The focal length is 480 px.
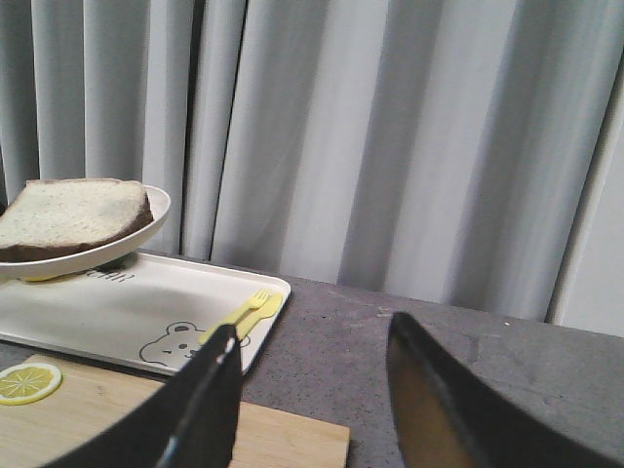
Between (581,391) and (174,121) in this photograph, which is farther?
(174,121)

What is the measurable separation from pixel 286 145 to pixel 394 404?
69.6cm

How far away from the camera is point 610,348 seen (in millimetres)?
678

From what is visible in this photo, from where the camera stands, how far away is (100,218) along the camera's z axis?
18.01 inches

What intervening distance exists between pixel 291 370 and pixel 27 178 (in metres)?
0.621

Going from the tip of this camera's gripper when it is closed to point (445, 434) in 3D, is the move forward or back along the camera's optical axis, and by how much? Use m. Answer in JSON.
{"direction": "back", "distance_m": 0.043}

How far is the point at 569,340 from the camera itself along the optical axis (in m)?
0.687

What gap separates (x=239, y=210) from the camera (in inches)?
30.67

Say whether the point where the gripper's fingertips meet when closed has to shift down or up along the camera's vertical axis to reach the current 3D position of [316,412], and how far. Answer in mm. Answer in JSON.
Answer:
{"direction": "down", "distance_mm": 156}

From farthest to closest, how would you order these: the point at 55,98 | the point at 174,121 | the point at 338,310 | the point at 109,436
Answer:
1. the point at 55,98
2. the point at 174,121
3. the point at 338,310
4. the point at 109,436

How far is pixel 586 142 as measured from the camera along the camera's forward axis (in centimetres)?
66.5

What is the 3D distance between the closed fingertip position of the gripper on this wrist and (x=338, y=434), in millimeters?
349

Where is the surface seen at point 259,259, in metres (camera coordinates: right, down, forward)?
(-0.086, 0.064, 0.838)

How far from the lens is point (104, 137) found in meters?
0.786

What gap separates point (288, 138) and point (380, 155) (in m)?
0.154

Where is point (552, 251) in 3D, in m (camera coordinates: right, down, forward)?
(0.358, 0.041, 0.712)

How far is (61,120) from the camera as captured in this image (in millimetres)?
811

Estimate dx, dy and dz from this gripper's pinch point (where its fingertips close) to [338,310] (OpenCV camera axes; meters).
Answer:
(0.040, 0.095, 0.577)

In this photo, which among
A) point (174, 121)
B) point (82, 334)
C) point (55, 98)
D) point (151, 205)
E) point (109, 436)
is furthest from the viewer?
point (55, 98)

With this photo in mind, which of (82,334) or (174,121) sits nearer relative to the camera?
(82,334)

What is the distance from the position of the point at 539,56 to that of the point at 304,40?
0.333 metres

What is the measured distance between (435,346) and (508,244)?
0.712m

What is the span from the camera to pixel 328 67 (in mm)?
737

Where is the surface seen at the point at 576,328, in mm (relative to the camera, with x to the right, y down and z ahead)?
(400, 157, 723)

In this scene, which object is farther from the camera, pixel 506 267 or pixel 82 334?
pixel 506 267

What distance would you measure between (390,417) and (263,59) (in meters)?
0.508

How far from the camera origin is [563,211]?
2.276 feet
